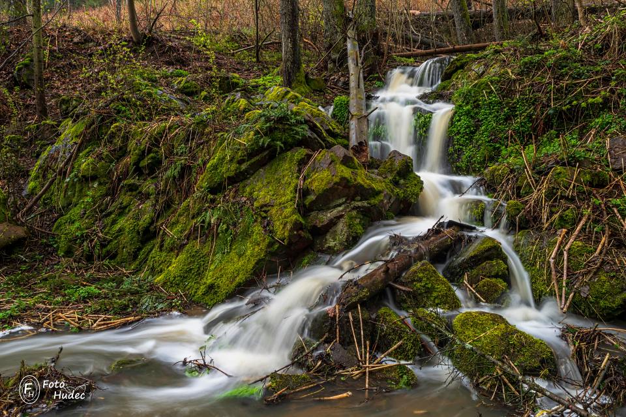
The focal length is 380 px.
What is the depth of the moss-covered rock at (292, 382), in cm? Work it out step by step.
Endpoints: (267, 382), (312, 380)
True size: about 37.5 cm
Apparent size = sqrt((312 - 267)^2 + (382 - 380)^2) = 45 px
Distance = focal length * true size / apparent size = 380 * 37.5 / 45 = 316.7 cm
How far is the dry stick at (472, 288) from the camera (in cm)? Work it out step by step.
Endpoints: (464, 274), (484, 302)
True size: about 39.0 cm
Apparent size = sqrt((484 - 464)^2 + (302 - 274)^2) = 34 px
Distance = focal length * true size / apparent size = 380 * 39.0 / 34 = 435.9 cm
